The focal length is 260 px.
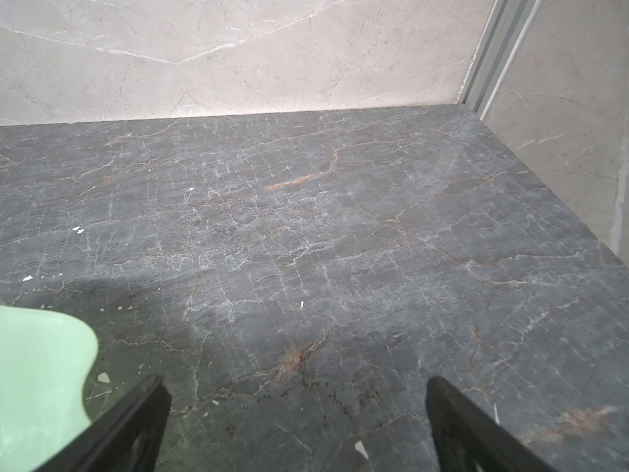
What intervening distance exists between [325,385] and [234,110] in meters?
0.381

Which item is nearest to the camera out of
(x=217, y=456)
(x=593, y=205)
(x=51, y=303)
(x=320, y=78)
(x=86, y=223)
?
(x=217, y=456)

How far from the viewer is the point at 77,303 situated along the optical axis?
0.626 ft

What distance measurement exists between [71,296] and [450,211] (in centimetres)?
33.0

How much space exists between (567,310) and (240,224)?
0.261 m

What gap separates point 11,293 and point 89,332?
0.146 m

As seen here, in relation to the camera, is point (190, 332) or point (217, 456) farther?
point (190, 332)

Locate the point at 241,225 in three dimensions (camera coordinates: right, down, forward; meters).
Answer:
(-0.068, -0.009, 0.244)

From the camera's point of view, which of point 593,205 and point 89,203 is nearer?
point 89,203

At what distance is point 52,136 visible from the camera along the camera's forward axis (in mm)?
343

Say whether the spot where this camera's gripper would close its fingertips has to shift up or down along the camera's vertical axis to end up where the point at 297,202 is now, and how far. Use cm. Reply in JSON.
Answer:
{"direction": "up", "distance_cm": 8.1}

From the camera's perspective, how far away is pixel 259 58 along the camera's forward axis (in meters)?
0.362

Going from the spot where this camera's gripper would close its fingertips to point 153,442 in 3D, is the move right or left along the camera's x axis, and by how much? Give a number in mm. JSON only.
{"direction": "left", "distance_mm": 45}

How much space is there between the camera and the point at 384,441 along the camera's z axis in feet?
0.482

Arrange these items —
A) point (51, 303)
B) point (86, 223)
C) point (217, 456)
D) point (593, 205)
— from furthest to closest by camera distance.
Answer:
point (593, 205)
point (86, 223)
point (51, 303)
point (217, 456)

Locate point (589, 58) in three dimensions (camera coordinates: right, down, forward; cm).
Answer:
(28.6, -17.4, 29.3)

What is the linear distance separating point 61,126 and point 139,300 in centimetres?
34.4

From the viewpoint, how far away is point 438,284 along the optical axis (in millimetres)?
210

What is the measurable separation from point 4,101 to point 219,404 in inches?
20.62

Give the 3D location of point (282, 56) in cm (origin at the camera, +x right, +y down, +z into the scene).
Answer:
(-4.5, -23.3, 36.3)

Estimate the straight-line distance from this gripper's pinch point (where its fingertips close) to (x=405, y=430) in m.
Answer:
0.095

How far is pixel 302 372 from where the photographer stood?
167mm

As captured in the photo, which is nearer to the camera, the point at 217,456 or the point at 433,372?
the point at 217,456

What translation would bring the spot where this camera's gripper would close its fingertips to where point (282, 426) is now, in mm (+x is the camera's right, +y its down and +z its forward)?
(-12, 50, 55)

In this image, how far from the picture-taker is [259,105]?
0.402 metres

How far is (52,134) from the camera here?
0.347m

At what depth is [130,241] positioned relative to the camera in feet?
0.752
